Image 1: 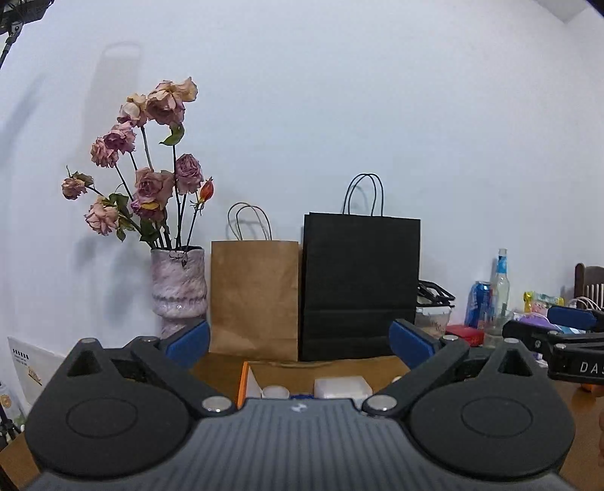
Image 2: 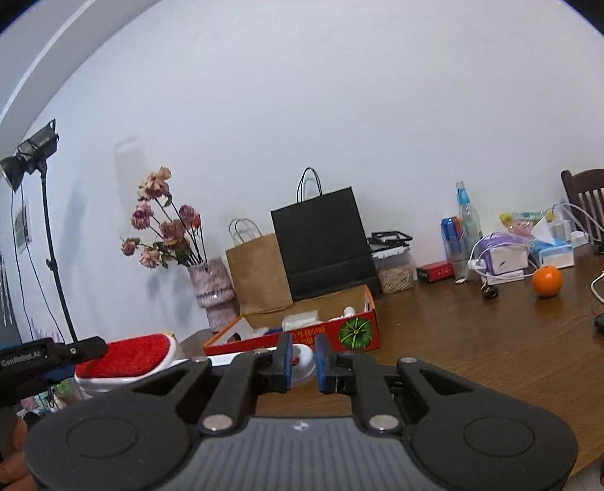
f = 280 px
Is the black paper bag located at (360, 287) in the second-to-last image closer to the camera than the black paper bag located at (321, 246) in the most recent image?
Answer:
yes
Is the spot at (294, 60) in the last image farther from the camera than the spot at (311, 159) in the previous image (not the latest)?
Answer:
yes
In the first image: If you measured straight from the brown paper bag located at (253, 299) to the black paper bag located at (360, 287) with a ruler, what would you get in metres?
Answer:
~0.235 metres
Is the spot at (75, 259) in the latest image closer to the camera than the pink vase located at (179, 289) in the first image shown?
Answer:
no
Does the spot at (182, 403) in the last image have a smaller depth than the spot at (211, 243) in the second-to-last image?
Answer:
yes
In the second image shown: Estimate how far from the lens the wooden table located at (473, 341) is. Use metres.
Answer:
~0.355 metres
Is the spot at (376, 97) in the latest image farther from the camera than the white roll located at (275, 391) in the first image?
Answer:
yes
